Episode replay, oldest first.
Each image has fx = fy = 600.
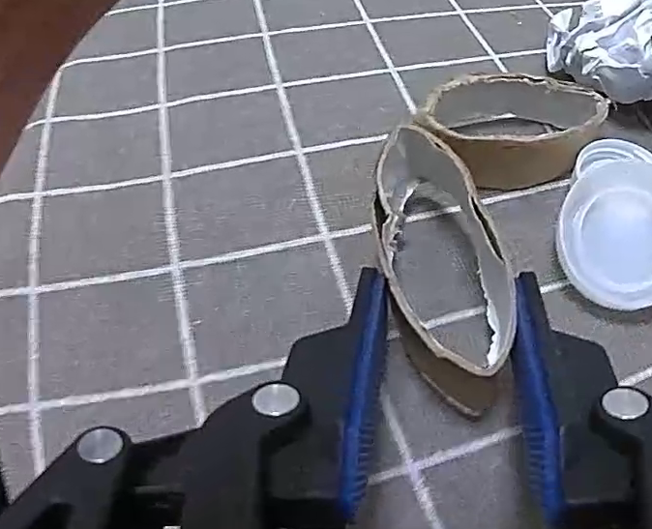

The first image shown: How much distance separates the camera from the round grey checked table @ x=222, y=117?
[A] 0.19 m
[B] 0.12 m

[A] 0.19 m

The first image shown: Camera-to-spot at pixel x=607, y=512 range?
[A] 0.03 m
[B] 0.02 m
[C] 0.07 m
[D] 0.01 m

[C] 0.07 m

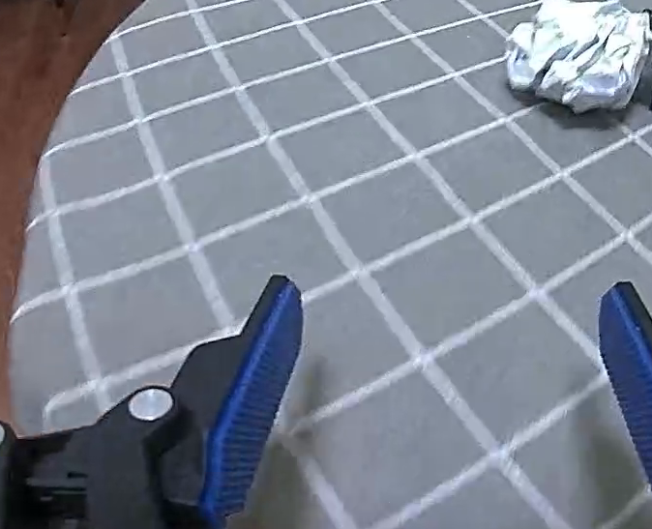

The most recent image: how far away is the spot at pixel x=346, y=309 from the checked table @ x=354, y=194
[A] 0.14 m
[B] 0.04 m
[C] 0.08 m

[B] 0.04 m

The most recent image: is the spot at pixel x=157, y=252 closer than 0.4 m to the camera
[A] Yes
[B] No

[A] Yes

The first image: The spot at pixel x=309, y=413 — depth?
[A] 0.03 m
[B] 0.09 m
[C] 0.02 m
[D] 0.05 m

[B] 0.09 m

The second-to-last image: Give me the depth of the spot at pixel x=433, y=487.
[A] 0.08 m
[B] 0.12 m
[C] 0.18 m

[B] 0.12 m

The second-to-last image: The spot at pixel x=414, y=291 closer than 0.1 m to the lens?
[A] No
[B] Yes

[A] No

